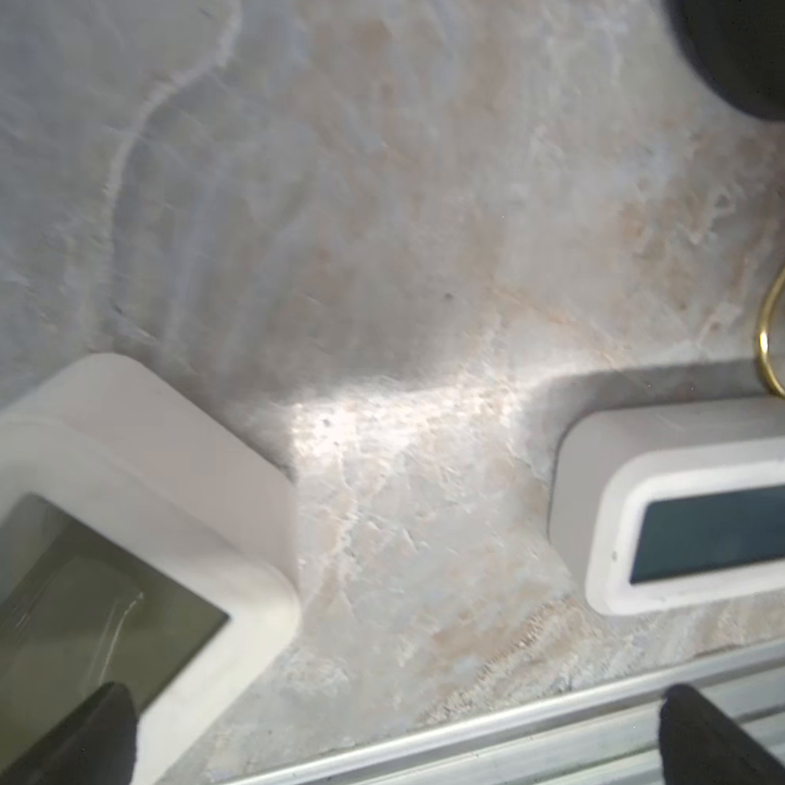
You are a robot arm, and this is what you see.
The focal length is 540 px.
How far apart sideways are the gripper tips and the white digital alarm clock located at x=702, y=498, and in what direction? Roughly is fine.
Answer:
Right 8cm
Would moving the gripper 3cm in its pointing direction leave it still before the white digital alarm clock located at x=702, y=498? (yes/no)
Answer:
Yes
